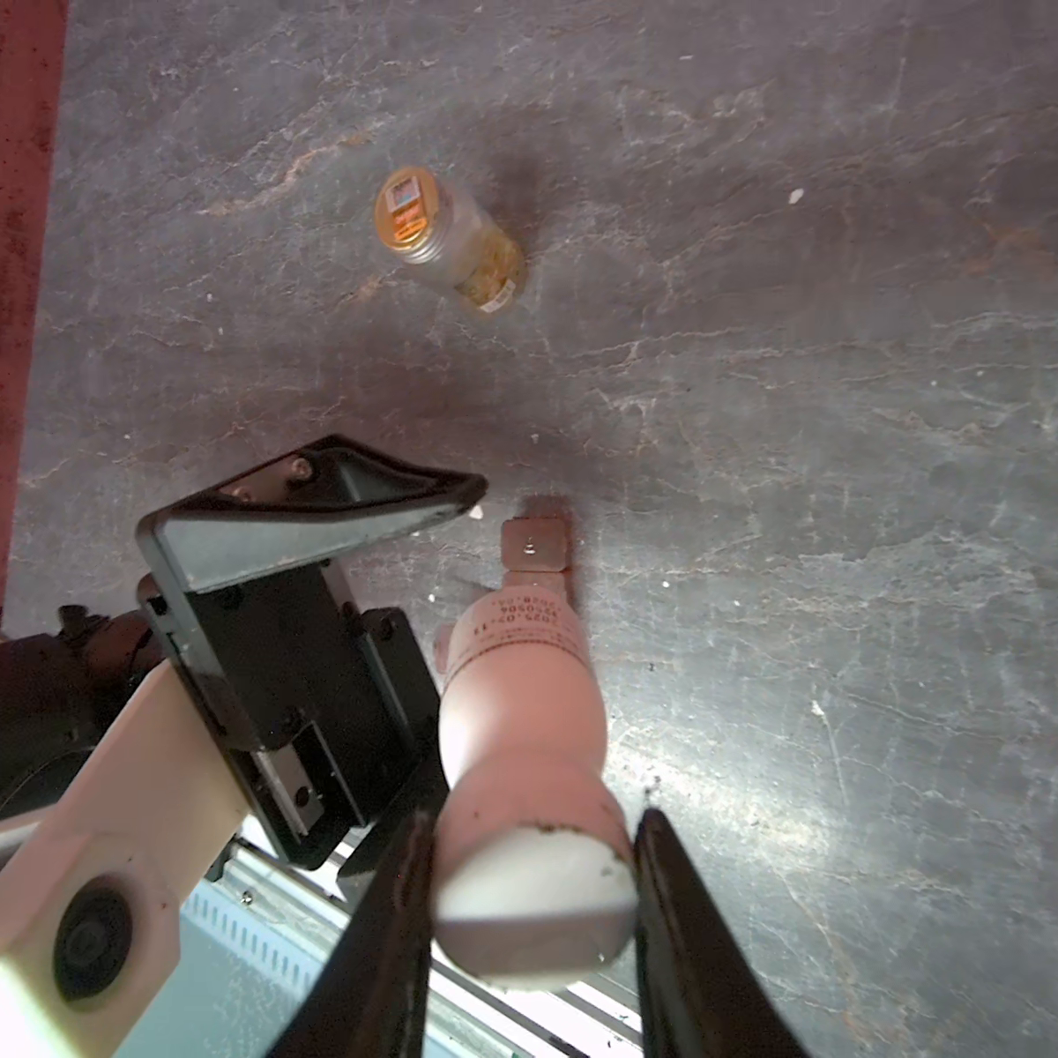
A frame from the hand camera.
Imagine walking toward the camera from a point far beyond both objects along its line of sight. Which would you reach second, the small amber bottle seen at (435, 226) or the white bottle seen at (535, 894)?
the white bottle
With equal real widths, which would appear narrower in the image: the white bottle seen at (535, 894) or the small amber bottle seen at (435, 226)?
the small amber bottle
